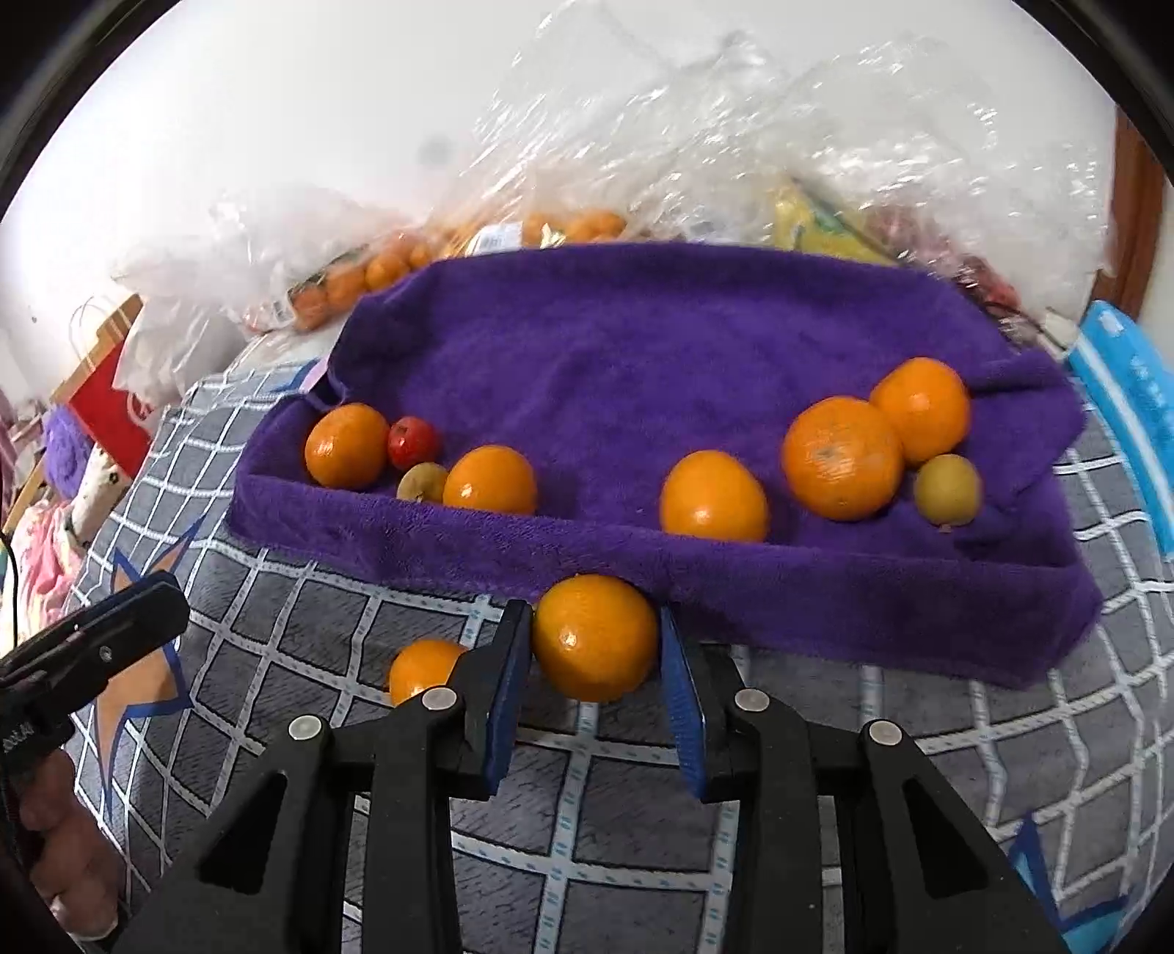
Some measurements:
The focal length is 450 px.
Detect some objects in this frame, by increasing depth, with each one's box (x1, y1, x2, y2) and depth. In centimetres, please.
green fruit: [914, 454, 982, 527], 12.2 cm
green fruit: [396, 462, 448, 503], 15.4 cm
red fruit: [387, 416, 441, 472], 17.6 cm
purple towel: [228, 244, 1100, 686], 21.3 cm
clear plastic bag: [113, 186, 435, 333], 26.1 cm

